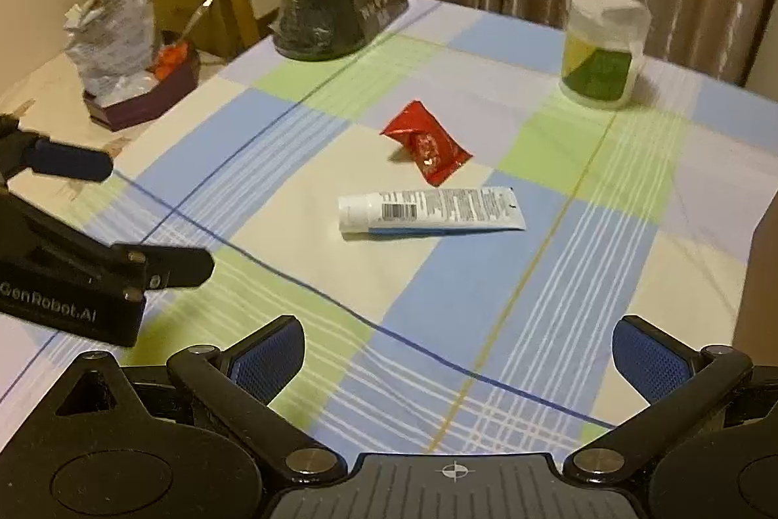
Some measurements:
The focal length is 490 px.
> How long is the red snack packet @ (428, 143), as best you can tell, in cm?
It's 6.8cm long.
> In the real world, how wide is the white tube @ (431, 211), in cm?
Around 3.6cm, I'd say.
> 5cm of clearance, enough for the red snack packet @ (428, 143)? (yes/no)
yes
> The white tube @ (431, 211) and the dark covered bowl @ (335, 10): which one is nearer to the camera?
The white tube, by the look of it.
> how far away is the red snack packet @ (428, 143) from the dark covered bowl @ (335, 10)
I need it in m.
About 0.230m.
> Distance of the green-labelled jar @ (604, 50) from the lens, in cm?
The green-labelled jar @ (604, 50) sits about 43.1cm away.
